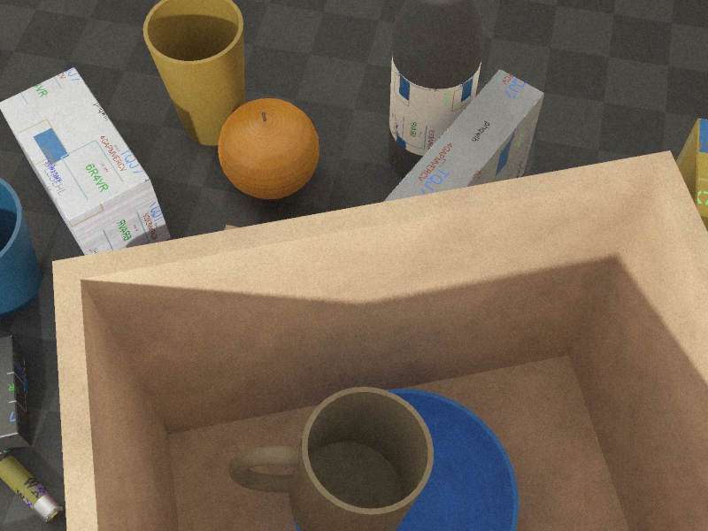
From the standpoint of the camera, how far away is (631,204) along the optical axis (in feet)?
1.533

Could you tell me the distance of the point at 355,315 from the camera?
0.513 metres

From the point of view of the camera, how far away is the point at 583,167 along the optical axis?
44.8 cm

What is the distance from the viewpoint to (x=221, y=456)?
60.3 cm

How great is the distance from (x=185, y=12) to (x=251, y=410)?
0.293m

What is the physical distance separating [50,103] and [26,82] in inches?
5.12

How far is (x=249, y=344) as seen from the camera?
517mm

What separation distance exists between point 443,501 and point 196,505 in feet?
0.514

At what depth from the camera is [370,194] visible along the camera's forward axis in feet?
2.313

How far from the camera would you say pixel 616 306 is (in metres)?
0.529

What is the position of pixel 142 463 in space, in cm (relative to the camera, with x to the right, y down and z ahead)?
(-11.3, 10.6, 49.5)

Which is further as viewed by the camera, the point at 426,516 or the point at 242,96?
the point at 242,96

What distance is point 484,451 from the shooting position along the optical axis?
0.571 metres

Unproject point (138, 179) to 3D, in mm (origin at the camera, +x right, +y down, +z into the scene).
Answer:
(-144, -58, 618)

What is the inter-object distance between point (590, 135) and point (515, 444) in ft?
0.870

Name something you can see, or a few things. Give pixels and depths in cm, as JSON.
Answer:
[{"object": "box", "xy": [85, 165], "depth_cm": 62.4}, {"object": "battery", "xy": [29, 489], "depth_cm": 58.2}]

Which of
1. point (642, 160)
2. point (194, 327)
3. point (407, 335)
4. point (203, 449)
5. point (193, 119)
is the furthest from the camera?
point (193, 119)
